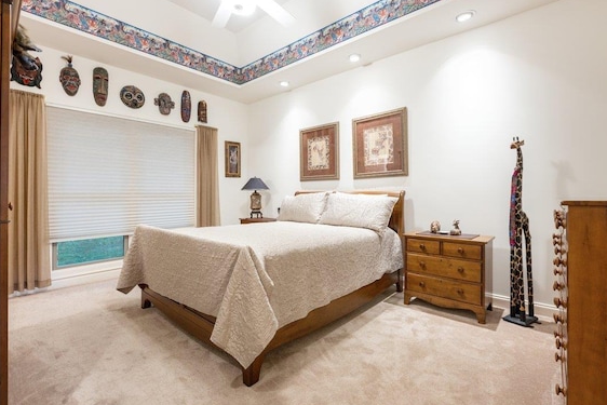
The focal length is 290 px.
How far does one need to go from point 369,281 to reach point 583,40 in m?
2.72

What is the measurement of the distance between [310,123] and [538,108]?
2.69 m

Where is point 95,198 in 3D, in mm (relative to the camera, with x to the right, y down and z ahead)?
(-2682, -53, 3661)

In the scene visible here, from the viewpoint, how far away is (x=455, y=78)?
311cm

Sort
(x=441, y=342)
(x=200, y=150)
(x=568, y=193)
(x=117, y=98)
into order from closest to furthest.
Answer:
(x=441, y=342), (x=568, y=193), (x=117, y=98), (x=200, y=150)

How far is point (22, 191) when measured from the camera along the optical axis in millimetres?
3066

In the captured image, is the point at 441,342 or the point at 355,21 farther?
the point at 355,21

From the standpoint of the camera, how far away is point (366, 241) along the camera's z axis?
2.68 m

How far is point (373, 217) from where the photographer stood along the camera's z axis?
2.98 m

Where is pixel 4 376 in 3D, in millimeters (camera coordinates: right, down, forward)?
(-1136, 662, 1063)

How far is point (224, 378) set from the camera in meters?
1.70

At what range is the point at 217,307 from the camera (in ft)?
5.94

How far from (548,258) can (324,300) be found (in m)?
2.10

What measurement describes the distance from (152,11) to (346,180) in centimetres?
332

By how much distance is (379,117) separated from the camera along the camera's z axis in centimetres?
363

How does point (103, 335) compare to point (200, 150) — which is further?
point (200, 150)

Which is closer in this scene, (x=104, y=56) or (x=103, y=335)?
(x=103, y=335)

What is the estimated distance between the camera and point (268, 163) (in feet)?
16.6

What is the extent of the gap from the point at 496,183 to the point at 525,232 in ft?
1.98

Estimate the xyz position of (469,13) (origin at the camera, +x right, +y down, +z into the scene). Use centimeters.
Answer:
(154, -176, 274)

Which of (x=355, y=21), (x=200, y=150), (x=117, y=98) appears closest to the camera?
(x=355, y=21)

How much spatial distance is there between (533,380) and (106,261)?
14.9ft

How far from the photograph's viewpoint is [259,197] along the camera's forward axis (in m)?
4.90
